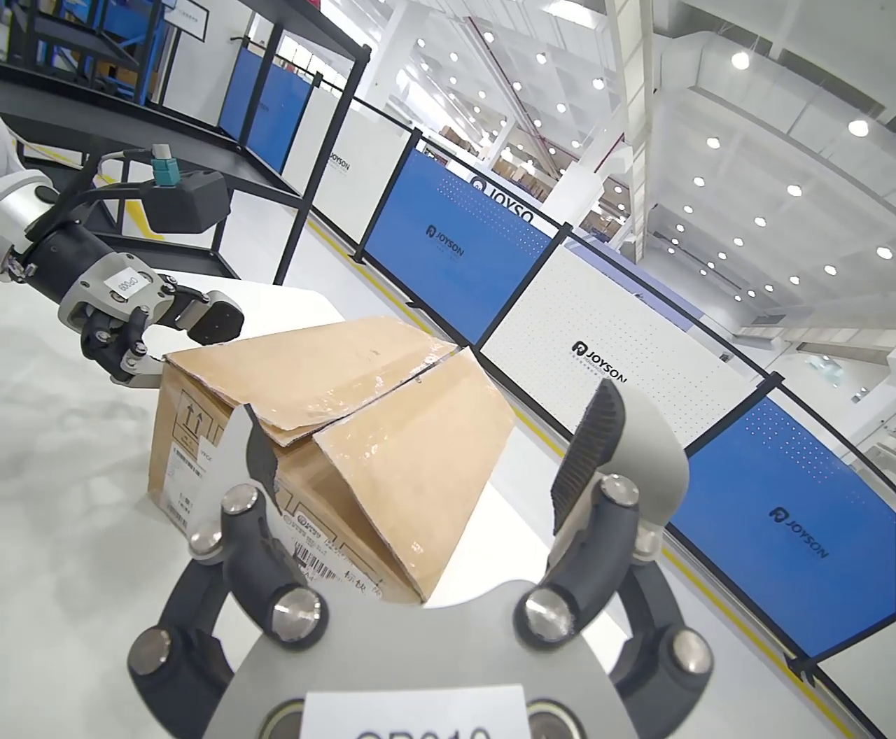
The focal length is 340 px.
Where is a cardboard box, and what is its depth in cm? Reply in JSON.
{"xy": [430, 430], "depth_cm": 31.1}
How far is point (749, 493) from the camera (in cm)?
193.7
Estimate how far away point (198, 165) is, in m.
0.59
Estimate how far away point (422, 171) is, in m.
2.74
